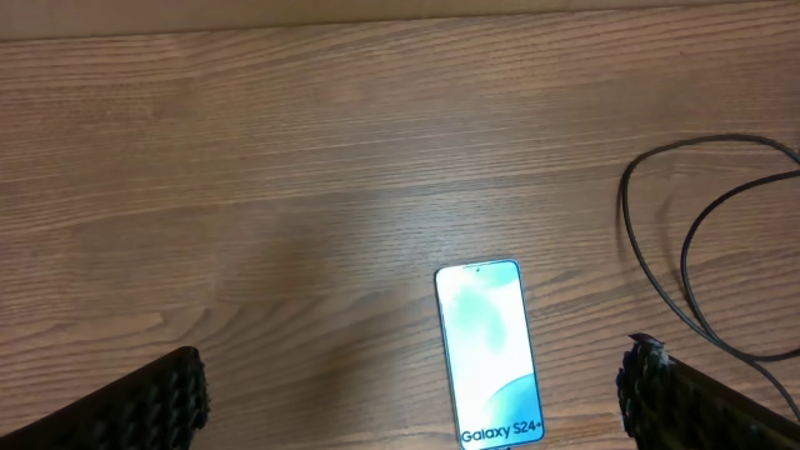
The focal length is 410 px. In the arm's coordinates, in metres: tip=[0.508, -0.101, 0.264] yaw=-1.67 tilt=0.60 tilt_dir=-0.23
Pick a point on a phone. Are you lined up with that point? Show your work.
Phone: pixel (479, 288)
Spot straight below the gripper: (372, 304)
Error right in the image ≈ 0.093 m
Error up in the image ≈ 0.015 m
Image right, in the arm's axes = (cos(yaw), sin(yaw)) = (cos(-1.67), sin(-1.67)) = (-0.099, -0.995)
Image up, in the arm's axes = (-sin(yaw), cos(yaw)) = (0.995, -0.099)
Move = error right · image right + error up · image up = 0.093 · (-0.099, -0.995) + 0.015 · (0.995, -0.099) = (0.006, -0.094) m
Goal = tip + move = (0.508, -0.101) + (0.006, -0.094) = (0.514, -0.195) m
Length of the move = √(0.006² + (-0.094)²) = 0.094 m
Lined up (within 0.02 m)? 0.094 ≥ 0.02, so no
